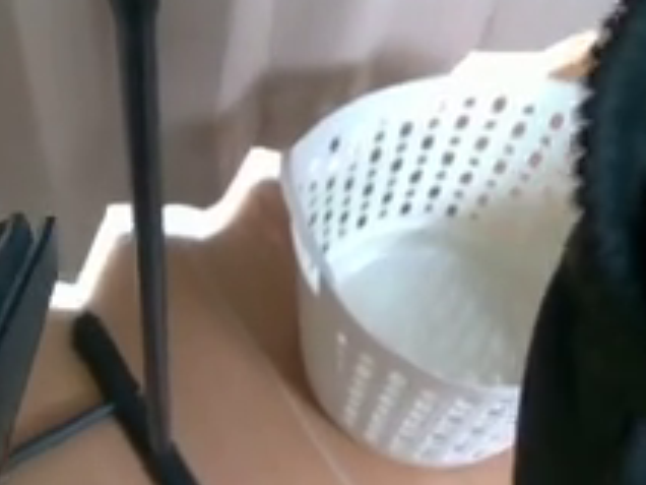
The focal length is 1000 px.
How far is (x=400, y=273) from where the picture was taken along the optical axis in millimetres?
1305

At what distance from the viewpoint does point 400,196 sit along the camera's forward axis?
1265 millimetres

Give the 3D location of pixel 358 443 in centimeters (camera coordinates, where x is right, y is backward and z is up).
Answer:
(4.1, -122.3, -24.7)

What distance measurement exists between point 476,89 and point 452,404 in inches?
14.33

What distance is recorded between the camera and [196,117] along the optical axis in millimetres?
1123

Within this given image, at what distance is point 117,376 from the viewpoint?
119.7 cm

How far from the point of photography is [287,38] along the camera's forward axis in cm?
109.0

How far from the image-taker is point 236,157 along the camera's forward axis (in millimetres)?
1243

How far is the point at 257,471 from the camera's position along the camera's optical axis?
119.2cm

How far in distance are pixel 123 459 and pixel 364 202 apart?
1.379 ft

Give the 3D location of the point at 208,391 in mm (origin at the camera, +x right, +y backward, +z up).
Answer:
(-143, -1242, -186)

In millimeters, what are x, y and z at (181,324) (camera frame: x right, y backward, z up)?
(-184, -1295, -107)

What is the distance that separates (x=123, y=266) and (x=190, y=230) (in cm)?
10.7

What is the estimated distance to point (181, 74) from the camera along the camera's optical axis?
1049mm

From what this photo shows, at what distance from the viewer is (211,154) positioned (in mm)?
1196

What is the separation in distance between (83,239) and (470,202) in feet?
1.58

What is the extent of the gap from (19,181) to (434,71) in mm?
569

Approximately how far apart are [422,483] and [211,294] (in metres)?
0.37
